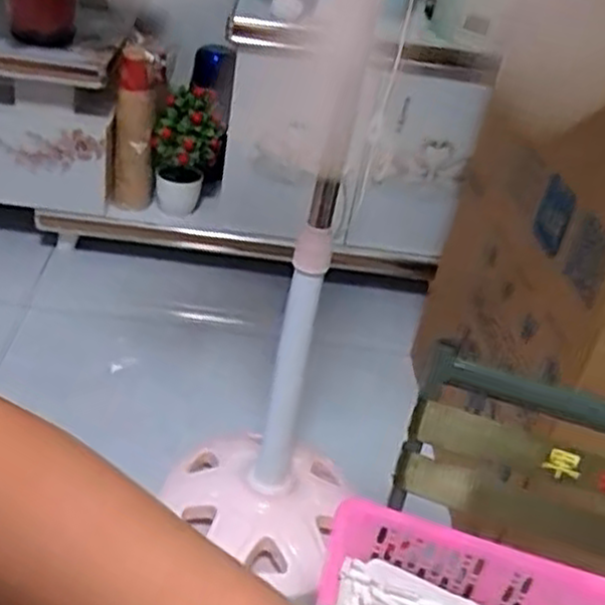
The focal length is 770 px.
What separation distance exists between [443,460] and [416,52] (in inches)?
32.32

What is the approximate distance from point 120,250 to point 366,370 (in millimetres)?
543

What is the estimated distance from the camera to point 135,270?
1.544 metres

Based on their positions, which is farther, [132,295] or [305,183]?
[132,295]

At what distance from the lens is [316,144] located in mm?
1375

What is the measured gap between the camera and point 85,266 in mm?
1549

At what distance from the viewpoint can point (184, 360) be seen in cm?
158.2

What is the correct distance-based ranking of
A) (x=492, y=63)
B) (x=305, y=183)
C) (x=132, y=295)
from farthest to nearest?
(x=132, y=295)
(x=305, y=183)
(x=492, y=63)

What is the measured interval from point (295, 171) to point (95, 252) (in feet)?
1.477

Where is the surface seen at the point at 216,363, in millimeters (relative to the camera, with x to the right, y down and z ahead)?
(-177, 124, 1574)

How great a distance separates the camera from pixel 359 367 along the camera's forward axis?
4.748 feet

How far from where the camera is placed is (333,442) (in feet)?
4.498

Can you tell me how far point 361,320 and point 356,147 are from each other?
336 mm

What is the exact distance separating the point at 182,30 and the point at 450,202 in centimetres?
59.9

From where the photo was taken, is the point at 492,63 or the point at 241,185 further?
the point at 241,185

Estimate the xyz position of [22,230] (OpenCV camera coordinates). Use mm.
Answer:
(-565, -145, 1513)

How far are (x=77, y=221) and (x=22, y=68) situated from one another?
0.983ft

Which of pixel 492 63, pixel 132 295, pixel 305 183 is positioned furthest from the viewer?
pixel 132 295

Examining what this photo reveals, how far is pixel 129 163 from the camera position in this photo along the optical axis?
4.755 feet

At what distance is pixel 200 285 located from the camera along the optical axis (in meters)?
1.545

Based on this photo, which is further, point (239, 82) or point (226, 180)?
point (226, 180)

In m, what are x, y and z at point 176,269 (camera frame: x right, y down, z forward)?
(-0.256, -0.066, 1.545)

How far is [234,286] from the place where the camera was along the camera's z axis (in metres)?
1.536
